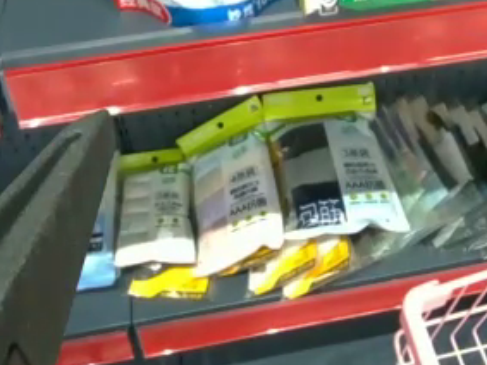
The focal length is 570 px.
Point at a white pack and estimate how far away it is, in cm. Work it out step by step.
Position in the image: (154, 224)
Edges: (121, 210), (188, 206)
Size in the image = sqrt((188 - 121)**2 + (210 - 206)**2) = 67 px
Real size ~ 8.2 cm
Distance = focal length * real size / size in the image = 570 * 8.2 / 67 = 69.8 cm
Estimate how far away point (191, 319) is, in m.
0.655
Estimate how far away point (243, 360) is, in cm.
97.8
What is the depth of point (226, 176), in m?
0.701
